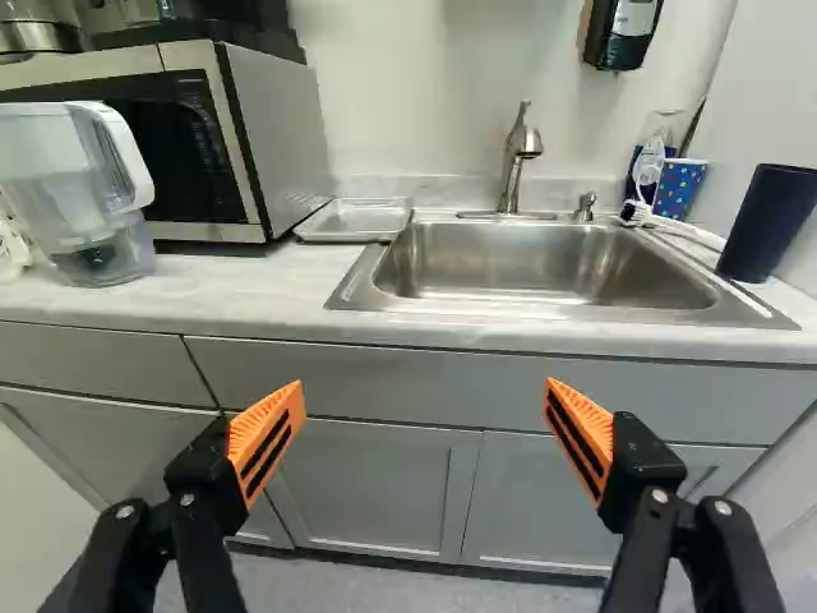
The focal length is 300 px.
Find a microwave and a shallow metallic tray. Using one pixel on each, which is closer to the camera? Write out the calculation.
Microwave: at (276, 134), depth ~ 53.1 cm
Shallow metallic tray: at (358, 220), depth ~ 75.1 cm
Comparison: 53.1 < 75.1
Answer: microwave
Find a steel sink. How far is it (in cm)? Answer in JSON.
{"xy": [550, 263], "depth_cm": 78.8}
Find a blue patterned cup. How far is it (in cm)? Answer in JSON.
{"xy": [679, 188], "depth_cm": 65.8}
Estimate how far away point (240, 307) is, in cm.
42.3
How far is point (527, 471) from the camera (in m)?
0.52
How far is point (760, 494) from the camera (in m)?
0.46
